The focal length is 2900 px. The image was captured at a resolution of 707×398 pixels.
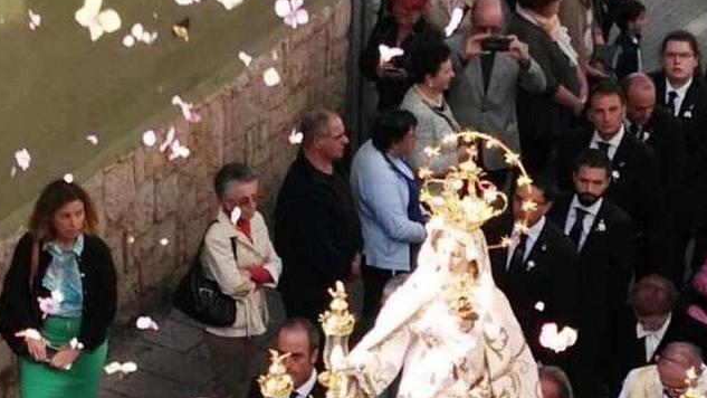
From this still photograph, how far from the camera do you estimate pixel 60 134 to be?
14840 mm

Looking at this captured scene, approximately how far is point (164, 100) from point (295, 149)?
1.52 metres

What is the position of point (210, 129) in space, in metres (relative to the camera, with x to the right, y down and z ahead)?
(-0.80, -0.39, 16.14)

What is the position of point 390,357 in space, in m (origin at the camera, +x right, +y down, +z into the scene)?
(0.12, 0.51, 9.43)

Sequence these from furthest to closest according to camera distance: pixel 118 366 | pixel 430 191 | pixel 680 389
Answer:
1. pixel 118 366
2. pixel 680 389
3. pixel 430 191

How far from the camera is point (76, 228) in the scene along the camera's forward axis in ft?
44.3

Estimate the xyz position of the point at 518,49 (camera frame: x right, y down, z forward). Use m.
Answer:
(0.90, -0.81, 15.72)

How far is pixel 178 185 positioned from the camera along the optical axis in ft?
52.2

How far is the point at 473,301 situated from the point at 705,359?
4901 millimetres

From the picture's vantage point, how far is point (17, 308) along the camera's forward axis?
44.6 ft

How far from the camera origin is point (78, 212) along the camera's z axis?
13.5 metres

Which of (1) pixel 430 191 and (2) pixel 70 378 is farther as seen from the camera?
(2) pixel 70 378

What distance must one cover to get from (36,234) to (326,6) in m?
4.12

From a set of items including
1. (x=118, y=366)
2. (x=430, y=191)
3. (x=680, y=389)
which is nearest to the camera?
(x=430, y=191)

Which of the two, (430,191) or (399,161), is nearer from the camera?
(430,191)

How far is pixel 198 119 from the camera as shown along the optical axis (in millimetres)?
15965

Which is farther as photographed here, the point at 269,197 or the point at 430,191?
the point at 269,197

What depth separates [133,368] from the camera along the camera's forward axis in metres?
15.5

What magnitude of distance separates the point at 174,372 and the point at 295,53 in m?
2.38

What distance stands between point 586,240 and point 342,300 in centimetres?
513

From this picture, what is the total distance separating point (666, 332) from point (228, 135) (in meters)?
3.27

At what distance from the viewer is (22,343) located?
1364 cm

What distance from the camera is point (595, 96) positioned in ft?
49.4
